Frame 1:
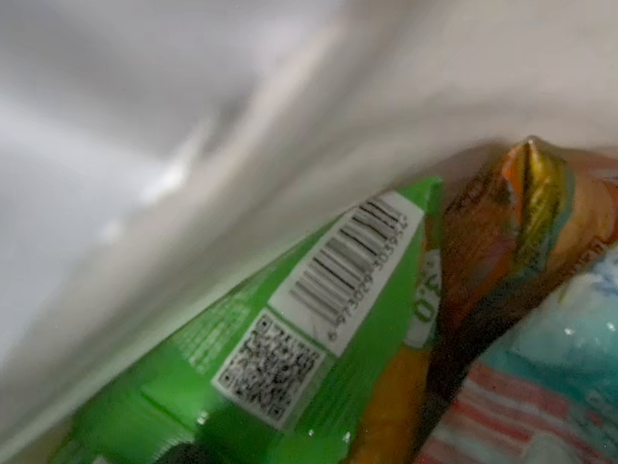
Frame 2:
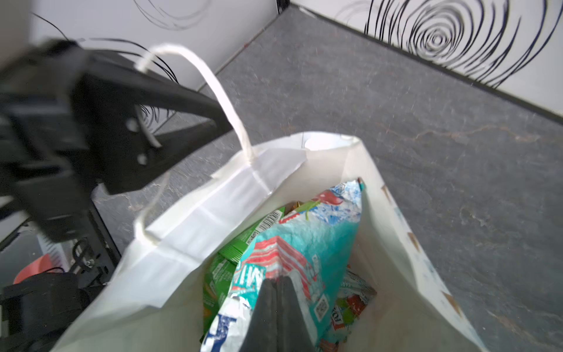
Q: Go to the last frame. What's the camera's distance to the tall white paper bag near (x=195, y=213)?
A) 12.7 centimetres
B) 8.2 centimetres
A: A
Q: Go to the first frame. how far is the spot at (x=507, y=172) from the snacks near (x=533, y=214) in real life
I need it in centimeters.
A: 1.1 centimetres
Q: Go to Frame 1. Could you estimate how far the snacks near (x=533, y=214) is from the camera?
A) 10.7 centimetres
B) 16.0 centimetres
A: A
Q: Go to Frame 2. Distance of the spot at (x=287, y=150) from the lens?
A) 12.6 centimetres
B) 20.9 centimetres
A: A
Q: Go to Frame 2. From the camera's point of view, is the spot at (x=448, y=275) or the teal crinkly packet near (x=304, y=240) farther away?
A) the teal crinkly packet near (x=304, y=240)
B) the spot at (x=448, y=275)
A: B
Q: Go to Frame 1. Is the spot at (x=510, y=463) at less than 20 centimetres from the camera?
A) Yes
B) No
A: A
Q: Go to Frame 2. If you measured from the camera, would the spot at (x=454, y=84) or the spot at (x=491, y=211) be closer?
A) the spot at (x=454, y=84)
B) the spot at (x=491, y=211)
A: B
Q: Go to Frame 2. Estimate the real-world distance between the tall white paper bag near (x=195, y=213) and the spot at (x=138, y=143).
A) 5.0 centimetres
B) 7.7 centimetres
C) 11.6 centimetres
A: A
